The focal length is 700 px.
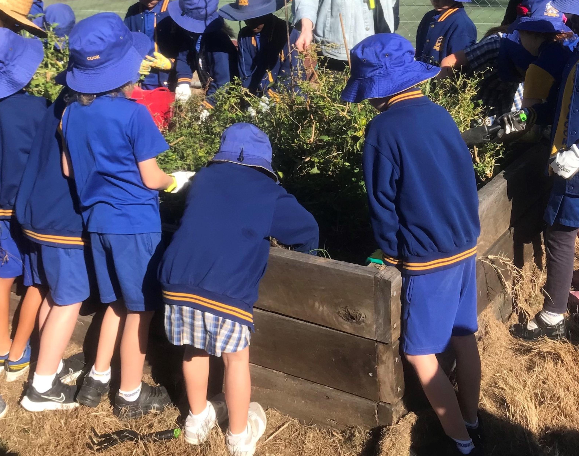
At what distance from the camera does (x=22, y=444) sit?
3.12 m

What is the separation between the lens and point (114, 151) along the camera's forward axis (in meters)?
2.82

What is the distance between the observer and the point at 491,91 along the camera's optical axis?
409 cm

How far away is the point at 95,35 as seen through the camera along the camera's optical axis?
2.81 m

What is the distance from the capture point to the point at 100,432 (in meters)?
3.14

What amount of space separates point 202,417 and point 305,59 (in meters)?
1.98

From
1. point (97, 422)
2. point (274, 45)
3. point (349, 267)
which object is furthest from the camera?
point (274, 45)

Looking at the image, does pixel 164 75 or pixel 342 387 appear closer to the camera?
pixel 342 387

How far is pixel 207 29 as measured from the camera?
5156 millimetres

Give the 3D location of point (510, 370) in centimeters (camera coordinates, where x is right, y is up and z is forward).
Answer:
(103, -66, 330)

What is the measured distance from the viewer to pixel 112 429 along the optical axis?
3155 mm

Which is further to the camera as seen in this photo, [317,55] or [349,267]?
[317,55]

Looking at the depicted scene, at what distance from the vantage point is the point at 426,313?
8.69 feet

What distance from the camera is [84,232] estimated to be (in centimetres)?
311

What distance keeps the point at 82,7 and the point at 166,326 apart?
13.8 metres

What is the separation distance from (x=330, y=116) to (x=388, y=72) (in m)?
0.98

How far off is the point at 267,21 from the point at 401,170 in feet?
8.76

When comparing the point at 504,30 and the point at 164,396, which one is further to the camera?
the point at 504,30

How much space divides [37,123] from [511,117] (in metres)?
2.27

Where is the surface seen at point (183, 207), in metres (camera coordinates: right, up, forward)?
(-0.53, 0.11, 3.54)

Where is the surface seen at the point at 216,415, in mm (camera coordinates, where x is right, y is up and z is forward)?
(-322, -822, 3098)

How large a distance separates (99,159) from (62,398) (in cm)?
122

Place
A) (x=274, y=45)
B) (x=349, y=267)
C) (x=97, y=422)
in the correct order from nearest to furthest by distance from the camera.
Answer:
(x=349, y=267)
(x=97, y=422)
(x=274, y=45)
